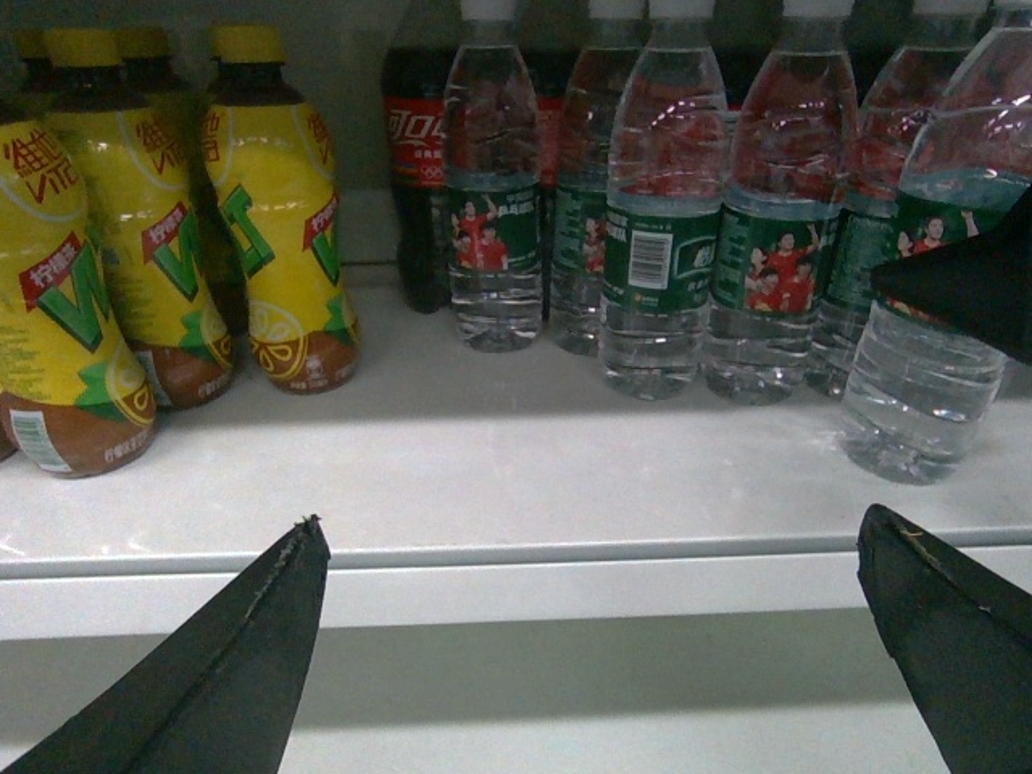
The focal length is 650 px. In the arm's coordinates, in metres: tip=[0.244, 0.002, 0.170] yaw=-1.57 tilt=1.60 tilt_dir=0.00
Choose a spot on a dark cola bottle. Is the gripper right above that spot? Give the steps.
Dark cola bottle: pixel (416, 162)
Going straight down, the gripper lands: below the picture
Gap right in the picture ≈ -0.085 m
Gap up in the picture ≈ 0.396 m
Picture right, in the arm's axes = (cos(yaw), sin(yaw)) = (cos(-1.57), sin(-1.57)) = (0.001, -1.000)
Picture up, in the arm's axes = (-sin(yaw), cos(yaw)) = (1.000, 0.001)
Move = gap right * picture right + gap up * picture up = -0.085 * (0.001, -1.000) + 0.396 * (1.000, 0.001) = (0.396, 0.085) m
Goal = tip + move = (0.244, 0.002) + (0.396, 0.085) = (0.640, 0.087) m
Length of the move = sqrt(0.396^2 + 0.085^2) = 0.405 m
Lined up (within 0.02 m)? 0.405 >= 0.02, so no
